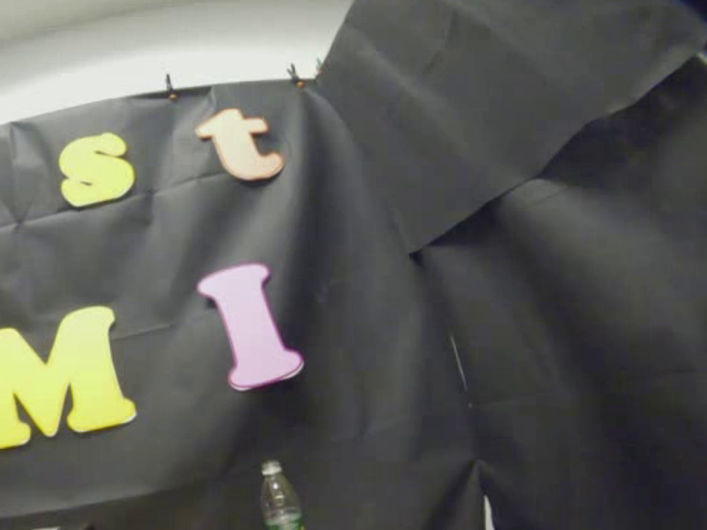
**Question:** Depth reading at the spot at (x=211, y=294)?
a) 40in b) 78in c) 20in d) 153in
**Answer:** a) 40in

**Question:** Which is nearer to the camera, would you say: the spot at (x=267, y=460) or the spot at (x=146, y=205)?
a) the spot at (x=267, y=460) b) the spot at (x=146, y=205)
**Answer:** a) the spot at (x=267, y=460)

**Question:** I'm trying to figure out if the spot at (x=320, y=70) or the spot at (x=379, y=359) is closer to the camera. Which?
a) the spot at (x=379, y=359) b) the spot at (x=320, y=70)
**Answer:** a) the spot at (x=379, y=359)

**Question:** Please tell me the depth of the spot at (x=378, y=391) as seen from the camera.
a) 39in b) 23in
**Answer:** a) 39in

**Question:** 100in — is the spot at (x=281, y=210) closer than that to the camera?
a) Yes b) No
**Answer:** a) Yes

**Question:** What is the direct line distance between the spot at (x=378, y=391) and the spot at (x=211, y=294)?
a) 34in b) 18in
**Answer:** b) 18in

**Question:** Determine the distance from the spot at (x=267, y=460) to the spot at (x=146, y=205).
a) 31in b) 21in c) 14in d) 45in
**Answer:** a) 31in

